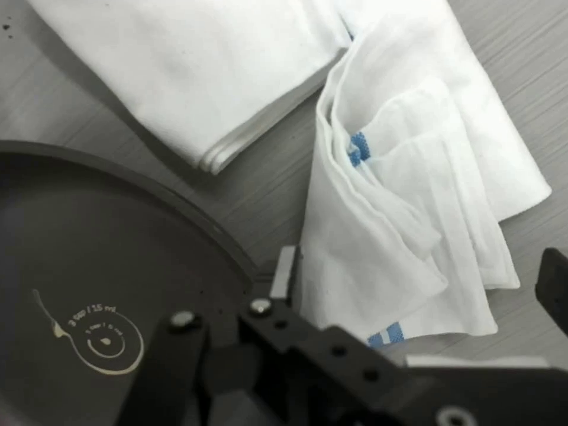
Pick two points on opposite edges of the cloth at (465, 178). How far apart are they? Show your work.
Actual size ≈ 14.3 cm
Opposite edges: (314, 162), (549, 188)
Apparent size = √((549 - 314)² + (188 - 162)²) = 236 px
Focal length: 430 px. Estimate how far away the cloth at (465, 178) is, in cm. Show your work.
Distance from the camera = focal length · actual size / apparent size = 430 · 14.3 / 236 = 26.1 cm
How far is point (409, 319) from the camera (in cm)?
28.6
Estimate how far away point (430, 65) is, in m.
0.243
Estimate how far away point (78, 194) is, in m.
0.287
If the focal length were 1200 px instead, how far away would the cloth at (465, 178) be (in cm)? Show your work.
Distance from the camera = focal length · actual size / apparent size = 1200 · 14.3 / 236 = 72.7 cm
